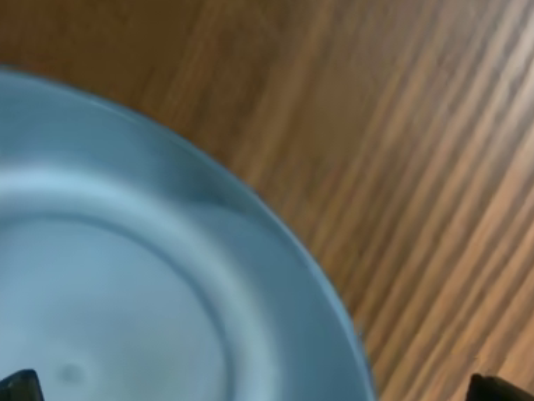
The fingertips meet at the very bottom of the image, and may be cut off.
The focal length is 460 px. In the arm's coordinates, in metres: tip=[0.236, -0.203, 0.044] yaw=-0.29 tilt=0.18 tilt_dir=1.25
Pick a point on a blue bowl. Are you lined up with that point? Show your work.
Blue bowl: at (62, 299)
Going straight down, the gripper lands at: (265, 305)
Gap right in the image ≈ -0.069 m
Gap up in the image ≈ -0.004 m
Image right, in the arm's axes = (cos(yaw), sin(yaw)) = (cos(-0.29), sin(-0.29)) = (0.958, -0.286)
Image up, in the arm's axes = (-sin(yaw), cos(yaw)) = (0.286, 0.958)
Move = gap right · image right + gap up · image up = -0.069 · (0.958, -0.286) + (-0.004) · (0.286, 0.958) = (-0.067, 0.016) m
Target = tip + move = (0.236, -0.203) + (-0.067, 0.016) = (0.169, -0.187) m
Distance to move = √((-0.067)² + 0.016²) = 0.069 m
Lined up (within 0.02 m)? 0.069 ≥ 0.02, so no
